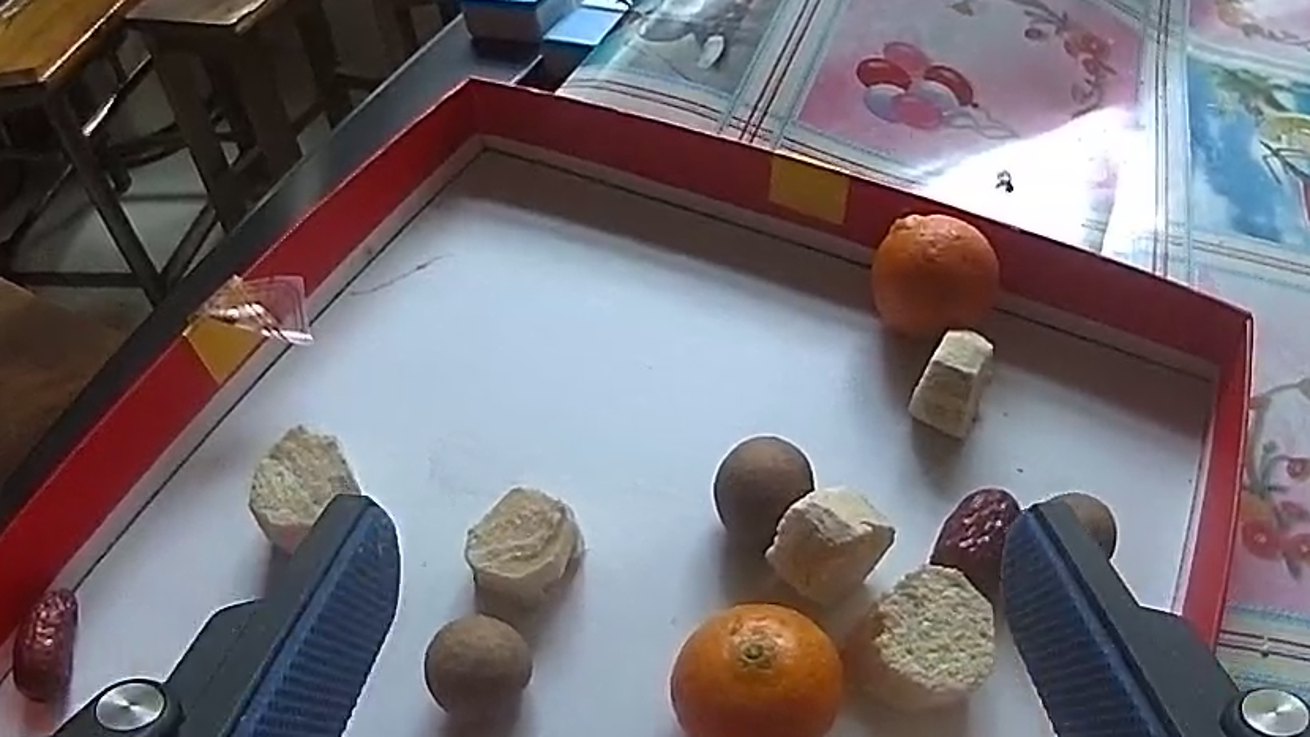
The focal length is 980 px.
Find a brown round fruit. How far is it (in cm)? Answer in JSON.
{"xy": [767, 474], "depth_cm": 21.3}
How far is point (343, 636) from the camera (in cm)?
9.5
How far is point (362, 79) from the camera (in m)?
1.585
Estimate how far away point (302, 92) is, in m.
1.590
